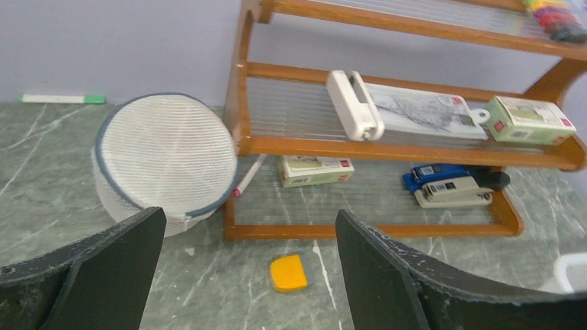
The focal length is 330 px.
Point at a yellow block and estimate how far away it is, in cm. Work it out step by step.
Pixel: (289, 280)
Edge pixels: (282, 257), (292, 290)
Apparent size = sqrt((292 - 282)^2 + (290 - 257)^2) = 34 px
True size ≈ 4.4 cm
Distance from the camera = focal length * true size / apparent size = 330 * 4.4 / 34 = 42.7 cm
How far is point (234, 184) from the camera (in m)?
0.387
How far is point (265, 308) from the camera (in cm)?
41.4
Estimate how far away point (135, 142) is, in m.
0.371
